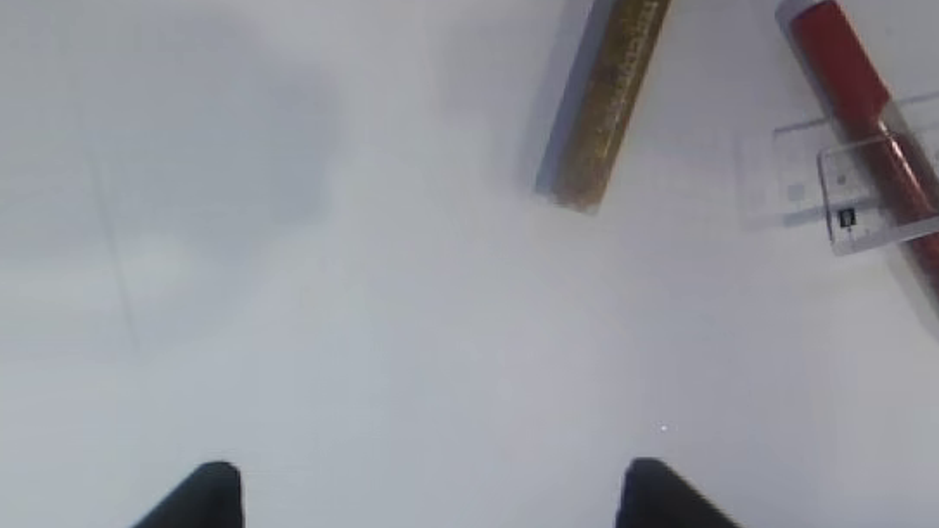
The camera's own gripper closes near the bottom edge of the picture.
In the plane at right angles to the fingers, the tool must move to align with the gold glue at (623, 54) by 50 mm to the right and 52 mm up.
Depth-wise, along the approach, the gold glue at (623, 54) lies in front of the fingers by 127 mm.
